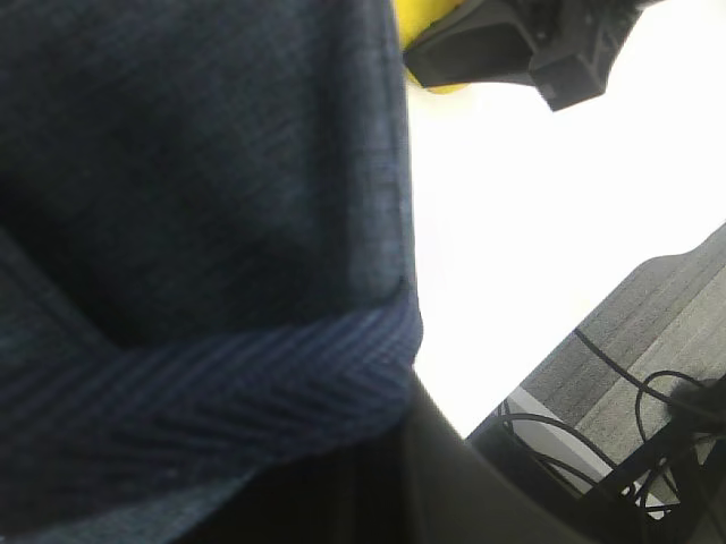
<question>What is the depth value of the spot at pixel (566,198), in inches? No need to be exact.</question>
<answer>14 in</answer>
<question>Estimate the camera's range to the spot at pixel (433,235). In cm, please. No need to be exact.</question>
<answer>30 cm</answer>
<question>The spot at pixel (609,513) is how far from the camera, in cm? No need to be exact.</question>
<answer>55 cm</answer>
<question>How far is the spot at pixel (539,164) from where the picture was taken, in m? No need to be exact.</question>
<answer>0.33 m</answer>
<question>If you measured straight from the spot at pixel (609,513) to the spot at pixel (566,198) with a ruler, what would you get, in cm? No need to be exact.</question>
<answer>37 cm</answer>
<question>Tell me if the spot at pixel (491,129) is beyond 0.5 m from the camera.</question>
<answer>no</answer>
